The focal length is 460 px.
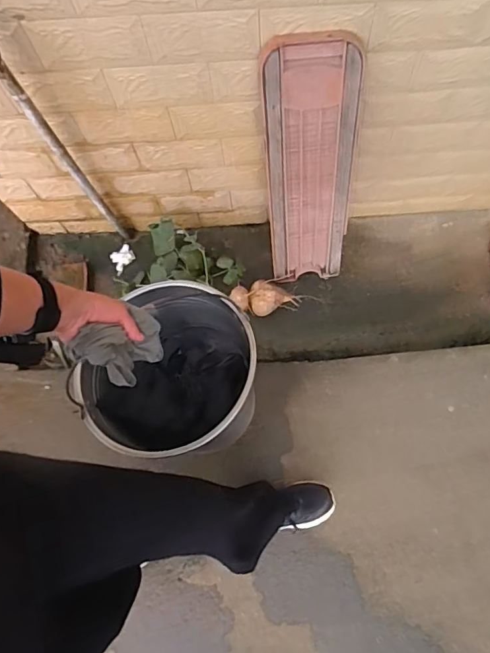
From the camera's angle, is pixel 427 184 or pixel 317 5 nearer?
pixel 317 5

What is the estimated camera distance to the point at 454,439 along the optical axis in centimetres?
114.1

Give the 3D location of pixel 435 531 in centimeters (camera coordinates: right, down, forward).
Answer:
(46.6, 50.0, 108.6)

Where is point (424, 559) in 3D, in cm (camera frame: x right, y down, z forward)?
(43.4, 56.2, 107.1)

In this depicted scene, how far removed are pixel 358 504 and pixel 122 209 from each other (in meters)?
0.998

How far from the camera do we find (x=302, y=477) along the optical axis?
1147 mm

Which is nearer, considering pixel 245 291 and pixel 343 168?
pixel 343 168

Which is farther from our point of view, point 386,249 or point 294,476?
point 386,249

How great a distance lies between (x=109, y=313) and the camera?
1.992 ft

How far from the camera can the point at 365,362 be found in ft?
4.011

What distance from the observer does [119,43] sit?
85.1 centimetres

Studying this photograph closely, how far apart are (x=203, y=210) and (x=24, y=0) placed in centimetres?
62.6

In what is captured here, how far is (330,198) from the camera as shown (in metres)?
1.131

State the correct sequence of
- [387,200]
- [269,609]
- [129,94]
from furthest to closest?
[387,200], [269,609], [129,94]

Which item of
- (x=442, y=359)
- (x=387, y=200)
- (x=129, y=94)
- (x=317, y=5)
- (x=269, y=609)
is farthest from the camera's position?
(x=387, y=200)

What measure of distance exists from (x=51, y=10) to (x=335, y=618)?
132.2 cm

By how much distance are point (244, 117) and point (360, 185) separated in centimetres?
40.2

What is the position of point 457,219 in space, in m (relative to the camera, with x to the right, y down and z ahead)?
(0.651, -0.327, 1.392)

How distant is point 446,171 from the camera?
121.4cm

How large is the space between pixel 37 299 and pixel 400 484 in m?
0.958

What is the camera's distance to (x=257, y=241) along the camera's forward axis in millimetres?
1415

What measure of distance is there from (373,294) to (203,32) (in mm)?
795

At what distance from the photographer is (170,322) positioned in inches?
39.18
